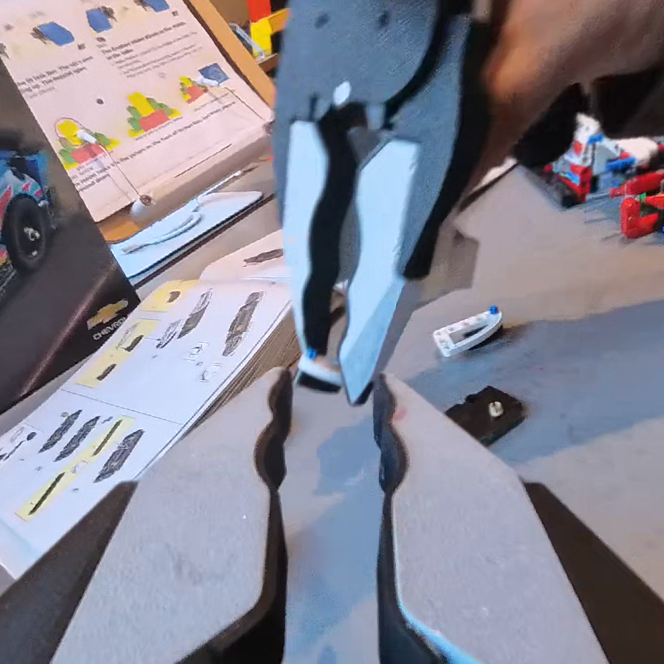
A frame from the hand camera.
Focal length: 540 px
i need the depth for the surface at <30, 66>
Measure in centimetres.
About 59.0 cm
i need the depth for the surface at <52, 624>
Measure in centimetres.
About 6.4 cm
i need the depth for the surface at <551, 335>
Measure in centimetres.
About 29.4 cm
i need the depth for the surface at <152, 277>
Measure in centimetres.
About 63.3 cm
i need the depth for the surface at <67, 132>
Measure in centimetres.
About 58.4 cm
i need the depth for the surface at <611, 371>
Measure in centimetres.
About 25.5 cm
